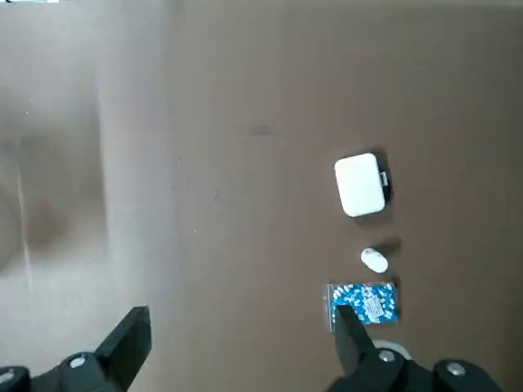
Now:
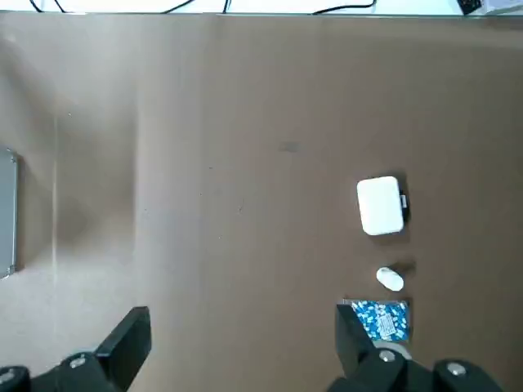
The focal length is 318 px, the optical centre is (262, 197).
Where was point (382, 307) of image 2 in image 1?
[369, 289]
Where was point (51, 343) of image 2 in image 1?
[35, 350]
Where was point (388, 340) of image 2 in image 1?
[377, 323]
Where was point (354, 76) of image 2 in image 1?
[323, 50]
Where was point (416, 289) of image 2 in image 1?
[402, 269]
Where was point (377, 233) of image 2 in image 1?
[358, 214]
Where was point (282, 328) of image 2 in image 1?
[268, 318]
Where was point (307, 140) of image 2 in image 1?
[279, 123]
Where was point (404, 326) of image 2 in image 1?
[392, 307]
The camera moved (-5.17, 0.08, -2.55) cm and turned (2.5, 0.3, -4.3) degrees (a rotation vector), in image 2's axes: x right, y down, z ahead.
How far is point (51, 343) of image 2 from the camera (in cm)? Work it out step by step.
Same point in image 1: (35, 350)
Lens distortion: small
Corrected for the turn = (35, 350) rotated by (-2.5, -0.3, 4.3) degrees = (16, 350)
Disparity in x = 16 - 51 = -35 px
Pixels from centre = 16 - 262 = -246 px
Depth = (focal length * move right - pixels from centre * move ahead) / disparity = (318 * (-5.17) - (-246) * (-2.55)) / (-35) = (-1644.06 - 627.3) / (-35) = -2271.36 / (-35) = 64.9 cm
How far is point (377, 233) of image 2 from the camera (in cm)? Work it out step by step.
Same point in image 1: (358, 214)
Lens distortion: small
Corrected for the turn = (358, 214) rotated by (-2.5, -0.3, 4.3) degrees = (354, 235)
Disparity in x = 354 - 377 = -23 px
Pixels from centre = 354 - 262 = 92 px
Depth = (focal length * move right - pixels from centre * move ahead) / disparity = (318 * (-5.17) - 92 * (-2.55)) / (-23) = (-1644.06 - (-234.6)) / (-23) = -1409.46 / (-23) = 61.3 cm
